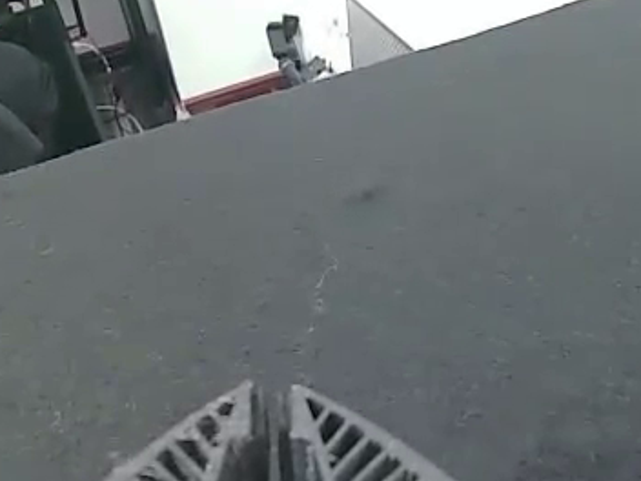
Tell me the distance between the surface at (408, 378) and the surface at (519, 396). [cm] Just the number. 3.8
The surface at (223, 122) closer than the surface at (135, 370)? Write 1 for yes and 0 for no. 0
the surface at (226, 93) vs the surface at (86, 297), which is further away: surface at (226, 93)
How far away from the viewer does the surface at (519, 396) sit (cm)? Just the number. 26.7
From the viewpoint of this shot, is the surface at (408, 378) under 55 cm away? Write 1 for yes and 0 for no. 1
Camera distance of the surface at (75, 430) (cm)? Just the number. 28.5
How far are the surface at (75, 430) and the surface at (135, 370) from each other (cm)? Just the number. 3.1
